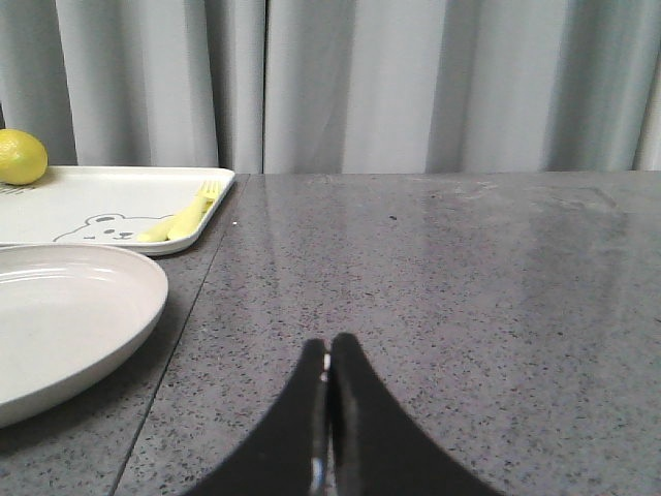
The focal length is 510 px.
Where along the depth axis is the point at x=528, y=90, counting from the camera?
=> 0.70 metres
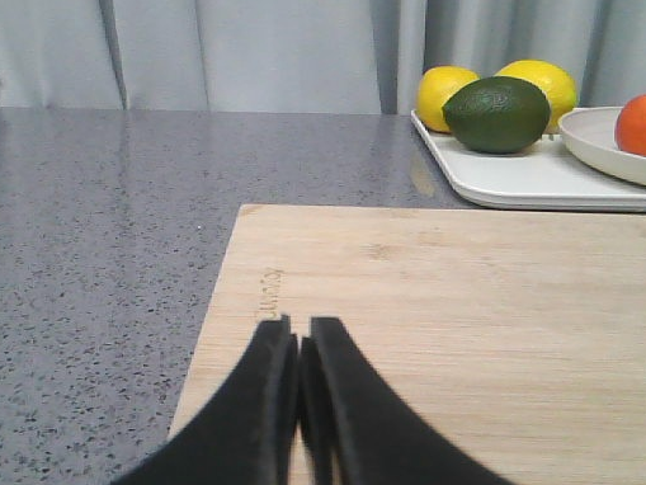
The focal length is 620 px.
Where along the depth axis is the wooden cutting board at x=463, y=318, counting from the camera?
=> 0.28 metres
